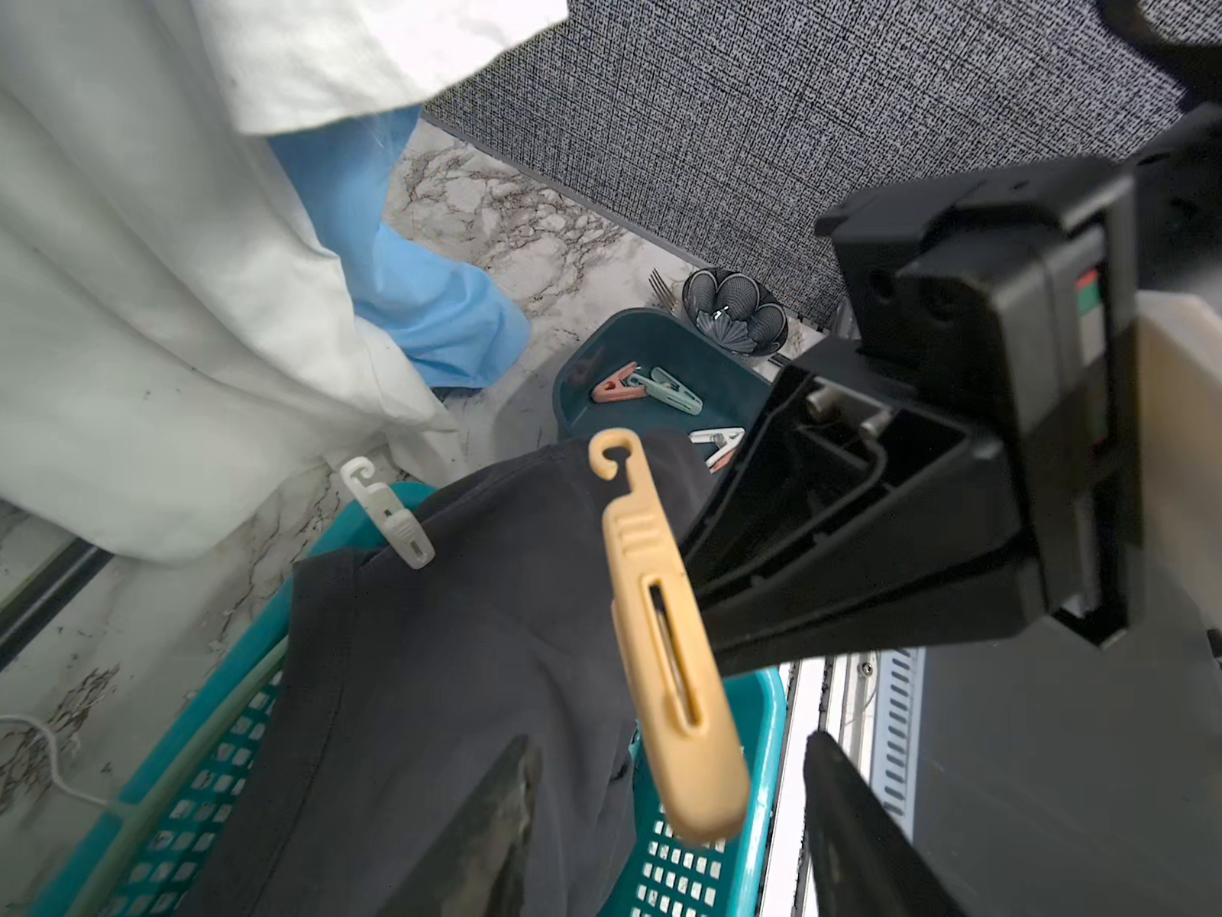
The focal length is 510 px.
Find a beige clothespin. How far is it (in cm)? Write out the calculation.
Location: (661, 635)
Edges: (620, 650), (702, 625)
Size in pixels = sqrt((702 - 620)^2 + (650 - 625)^2) = 86 px
True size ≈ 1.4 cm
Depth = focal length * true size / size in pixels = 510 * 1.4 / 86 = 8.3 cm
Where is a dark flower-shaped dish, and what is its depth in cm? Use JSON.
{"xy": [737, 306], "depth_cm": 55.3}
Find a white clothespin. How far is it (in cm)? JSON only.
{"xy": [387, 513], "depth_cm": 24.0}
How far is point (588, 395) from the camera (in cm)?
46.8
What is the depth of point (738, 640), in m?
0.103
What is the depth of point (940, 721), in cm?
43.0
